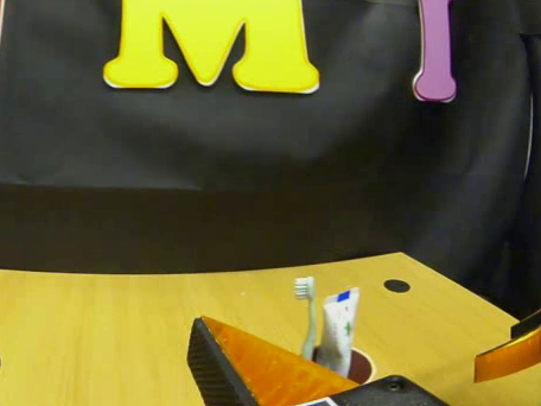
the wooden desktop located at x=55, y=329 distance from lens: 41 centimeters
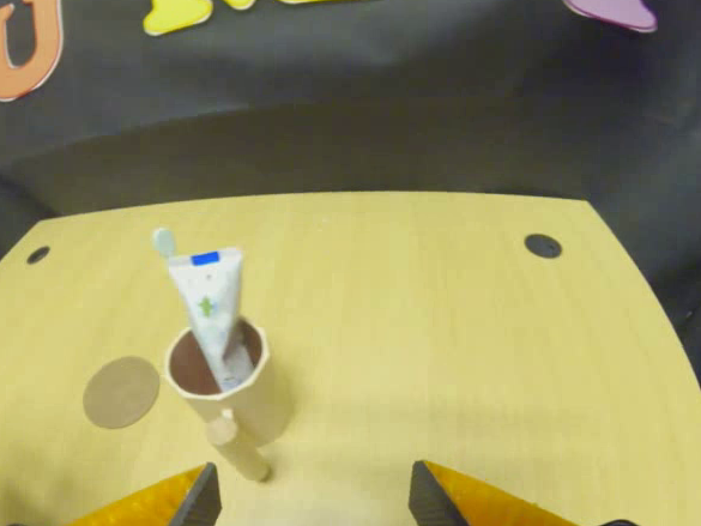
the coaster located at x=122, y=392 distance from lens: 31 centimeters
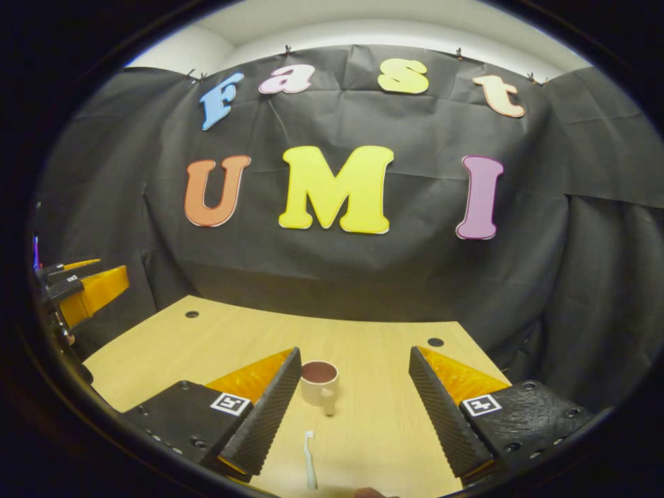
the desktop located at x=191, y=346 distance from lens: 48 centimeters
